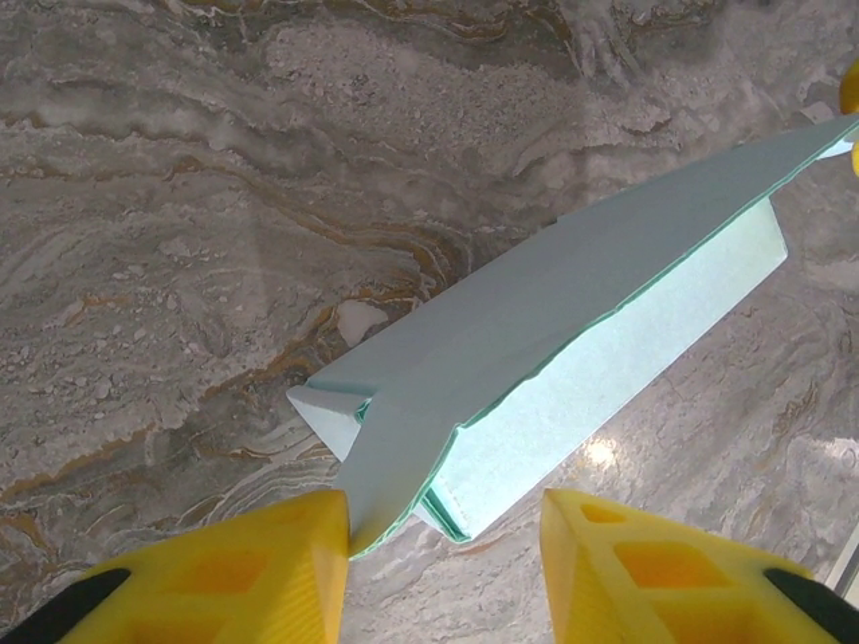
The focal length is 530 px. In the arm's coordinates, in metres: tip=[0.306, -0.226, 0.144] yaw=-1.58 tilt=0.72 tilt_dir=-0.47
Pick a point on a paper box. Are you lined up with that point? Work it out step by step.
Paper box: pixel (446, 415)
Where the gripper would land if lowered straight down: (328, 464)
Error right in the image ~ -0.002 m
Error up in the image ~ 0.018 m
Image right, in the arm's axes = (cos(yaw), sin(yaw)) = (cos(-1.58), sin(-1.58)) = (-0.009, -1.000)
Image up, in the arm's axes = (-sin(yaw), cos(yaw)) = (1.000, -0.009)
Move = error right * image right + error up * image up = -0.002 * (-0.009, -1.000) + 0.018 * (1.000, -0.009) = (0.018, 0.002) m
Goal = tip + move = (0.306, -0.226) + (0.018, 0.002) = (0.324, -0.224) m
Length of the move = sqrt(0.018**2 + 0.002**2) = 0.018 m
Lined up (within 0.02 m)? 0.018 < 0.02, so yes
